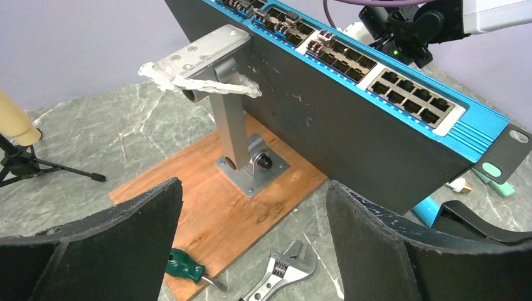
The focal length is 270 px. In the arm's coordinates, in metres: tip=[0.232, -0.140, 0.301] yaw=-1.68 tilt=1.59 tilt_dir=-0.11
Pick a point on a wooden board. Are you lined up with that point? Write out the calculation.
Wooden board: at (207, 206)
Spot straight below the gripper: (247, 298)
Error right in the image ≈ -0.073 m
Error up in the image ≈ 0.133 m
Image right, in the arm's axes = (cos(yaw), sin(yaw)) = (cos(-1.68), sin(-1.68)) = (-0.109, -0.994)
Image up, in the arm's axes = (-sin(yaw), cos(yaw)) = (0.994, -0.109)
Move = error right × image right + error up × image up = -0.073 × (-0.109, -0.994) + 0.133 × (0.994, -0.109) = (0.140, 0.058) m
Goal = tip + move = (0.232, -0.140) + (0.140, 0.058) = (0.372, -0.082) m
Length of the move = √(0.140² + 0.058²) = 0.152 m
Lined up (within 0.02 m)? 0.152 ≥ 0.02, so no
